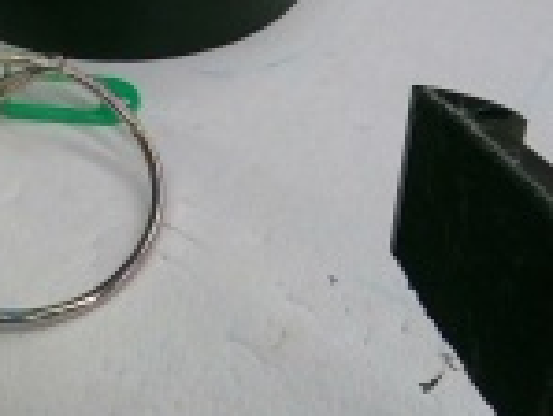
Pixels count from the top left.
Q1. how far away is the point at (291, 287) from the camera in this shot
Measure in cm.
A1. 20.7 cm.

Q2. For this image, determine the depth of the point at (198, 276). Measure in cm.
A2. 20.5 cm.

Q3. Give the depth of the point at (31, 347) relative to the camera. Measure in cm.
A3. 18.3 cm.

Q4. Check whether the distance from the camera to the point at (517, 391) exceeds 12 cm. Yes or no?
A4. No.

Q5. Using depth, how far is the point at (31, 347) from the point at (198, 276)? Measure in cm.
A5. 4.6 cm.

Q6. For the log: distance between the point at (332, 157) and the point at (517, 391)? Measure in cm.
A6. 15.8 cm.

Q7. What's the range from the camera to the point at (540, 1)? Measure in cm.
A7. 32.1 cm.

